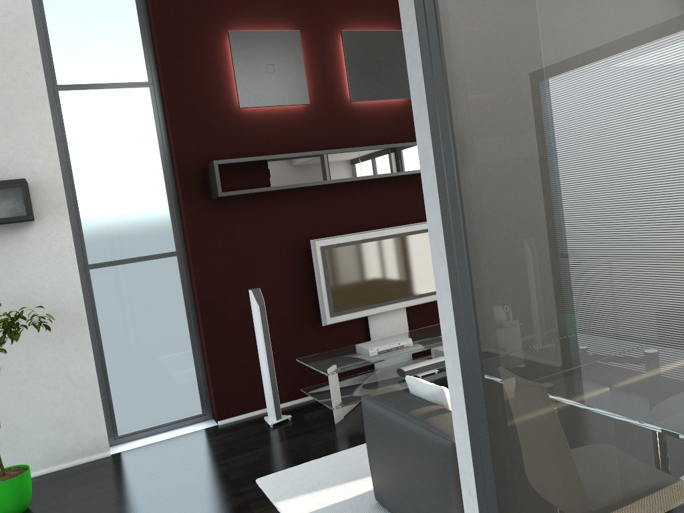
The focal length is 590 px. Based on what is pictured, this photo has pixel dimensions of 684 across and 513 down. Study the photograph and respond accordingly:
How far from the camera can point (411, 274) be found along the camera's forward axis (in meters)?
5.84

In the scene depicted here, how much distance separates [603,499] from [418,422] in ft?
6.81

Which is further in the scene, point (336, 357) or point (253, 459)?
point (336, 357)

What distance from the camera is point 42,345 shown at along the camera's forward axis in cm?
467

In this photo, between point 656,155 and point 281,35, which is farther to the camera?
point 281,35

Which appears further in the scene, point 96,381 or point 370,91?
point 370,91

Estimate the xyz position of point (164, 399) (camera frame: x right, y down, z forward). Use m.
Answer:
(-1.58, 1.27, 5.27)

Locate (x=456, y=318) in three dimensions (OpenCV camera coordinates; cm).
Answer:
(21, 12, 110)

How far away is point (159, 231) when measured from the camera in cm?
524

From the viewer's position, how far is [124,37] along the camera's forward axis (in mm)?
5098

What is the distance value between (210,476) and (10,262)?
2.25m

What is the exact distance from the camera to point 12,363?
458cm

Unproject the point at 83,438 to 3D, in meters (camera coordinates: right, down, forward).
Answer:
(-2.10, 1.47, 4.80)

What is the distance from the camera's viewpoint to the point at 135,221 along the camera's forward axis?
203 inches

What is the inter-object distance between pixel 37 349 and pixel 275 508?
7.87ft

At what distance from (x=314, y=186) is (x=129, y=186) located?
1618 millimetres

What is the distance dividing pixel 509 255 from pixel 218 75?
4762 mm

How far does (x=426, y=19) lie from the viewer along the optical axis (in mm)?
1043

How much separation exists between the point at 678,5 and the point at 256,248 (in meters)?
4.89

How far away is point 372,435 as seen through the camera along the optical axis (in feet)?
10.8

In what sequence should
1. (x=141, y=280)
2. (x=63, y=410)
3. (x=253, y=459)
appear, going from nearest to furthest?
(x=253, y=459), (x=63, y=410), (x=141, y=280)

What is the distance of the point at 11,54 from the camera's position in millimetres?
4558

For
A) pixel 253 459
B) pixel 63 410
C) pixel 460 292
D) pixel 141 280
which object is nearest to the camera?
pixel 460 292
